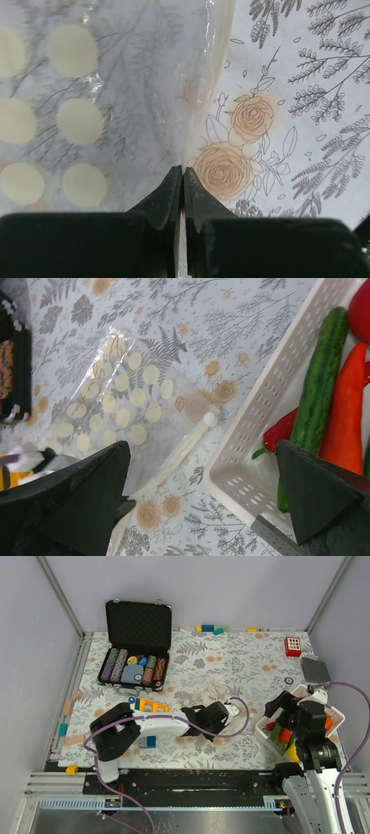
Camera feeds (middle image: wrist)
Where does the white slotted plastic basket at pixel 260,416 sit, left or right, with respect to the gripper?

Right

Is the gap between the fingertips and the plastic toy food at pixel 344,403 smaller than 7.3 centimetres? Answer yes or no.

No

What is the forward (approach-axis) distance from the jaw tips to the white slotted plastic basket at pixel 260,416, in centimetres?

Approx. 10.0 centimetres

